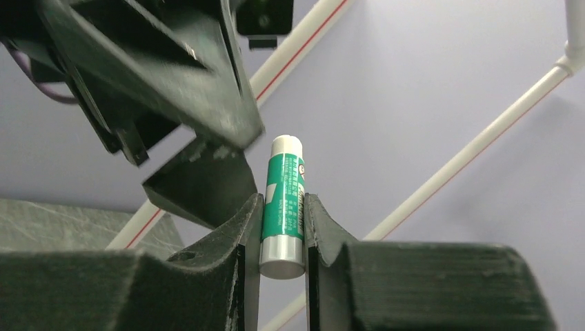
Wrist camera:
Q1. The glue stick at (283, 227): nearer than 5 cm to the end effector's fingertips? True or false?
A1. True.

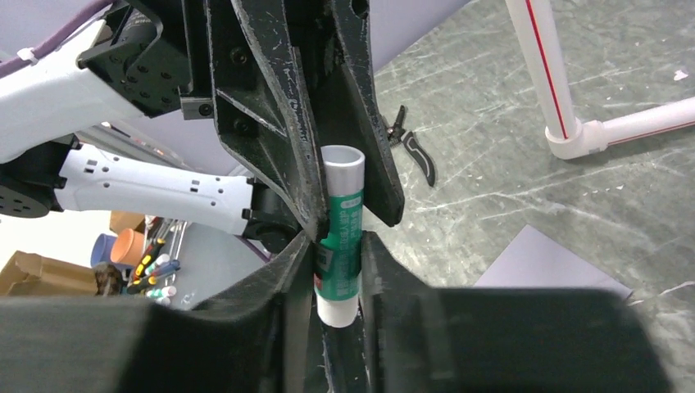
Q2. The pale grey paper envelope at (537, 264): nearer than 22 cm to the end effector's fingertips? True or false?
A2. False.

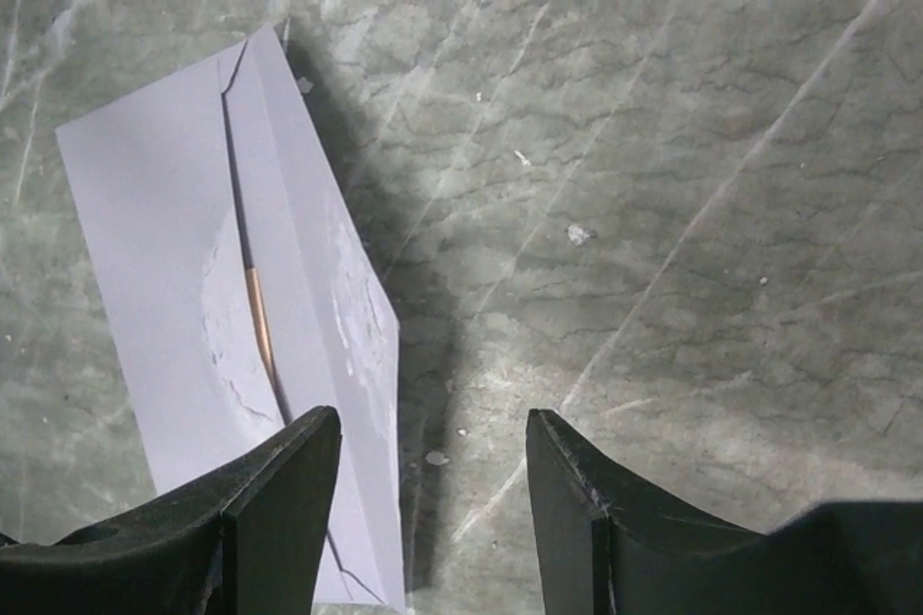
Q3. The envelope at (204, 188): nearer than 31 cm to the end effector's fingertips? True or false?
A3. True.

